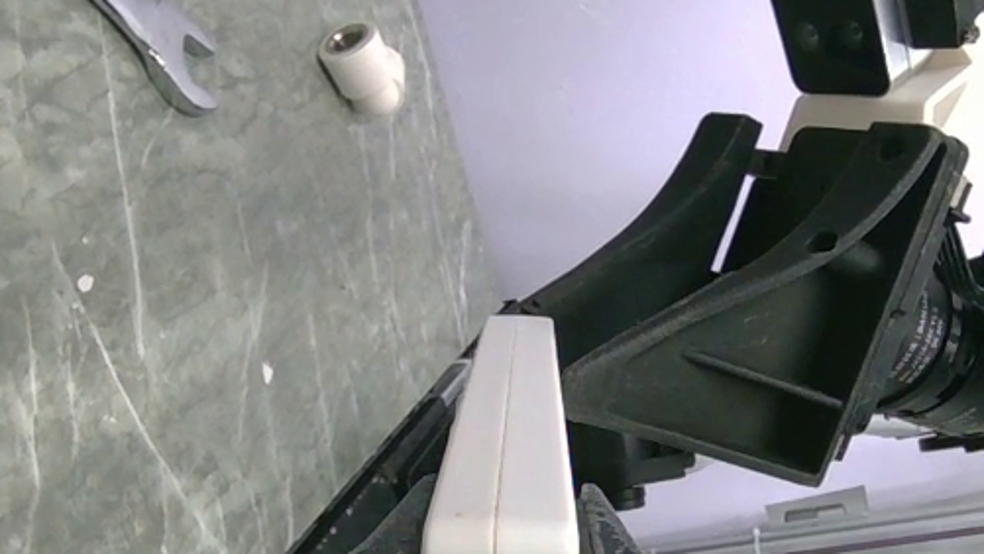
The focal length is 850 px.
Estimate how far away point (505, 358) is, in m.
0.180
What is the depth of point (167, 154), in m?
0.340
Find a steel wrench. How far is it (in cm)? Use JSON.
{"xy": [152, 18], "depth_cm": 33.6}
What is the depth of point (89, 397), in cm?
27.6
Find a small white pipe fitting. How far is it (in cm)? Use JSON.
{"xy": [360, 61], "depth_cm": 49.9}
